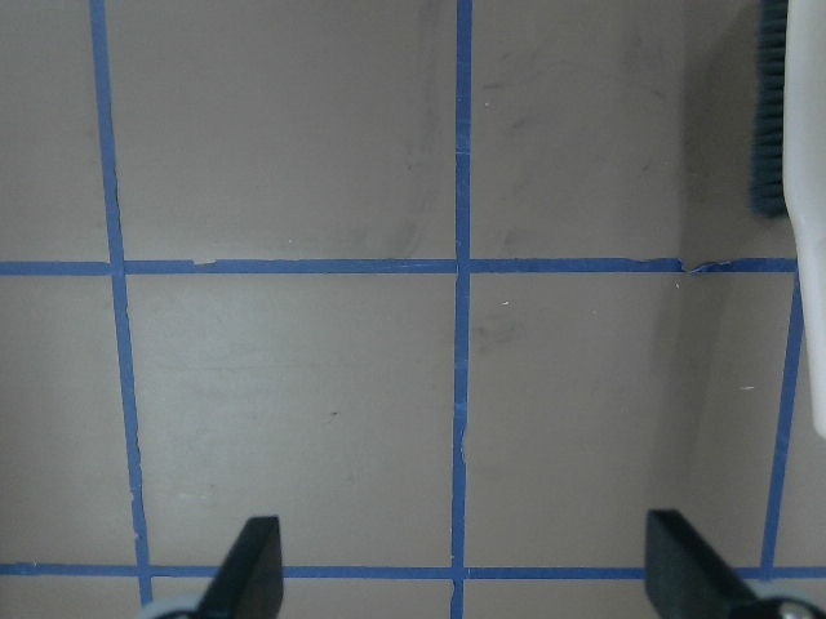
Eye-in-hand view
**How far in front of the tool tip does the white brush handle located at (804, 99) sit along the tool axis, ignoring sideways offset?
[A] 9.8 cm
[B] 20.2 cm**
B

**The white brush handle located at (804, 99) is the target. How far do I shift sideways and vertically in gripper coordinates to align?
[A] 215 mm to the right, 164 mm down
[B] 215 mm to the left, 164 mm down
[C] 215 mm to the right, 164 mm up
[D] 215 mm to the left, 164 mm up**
C

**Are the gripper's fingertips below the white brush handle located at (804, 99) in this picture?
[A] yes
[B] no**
A

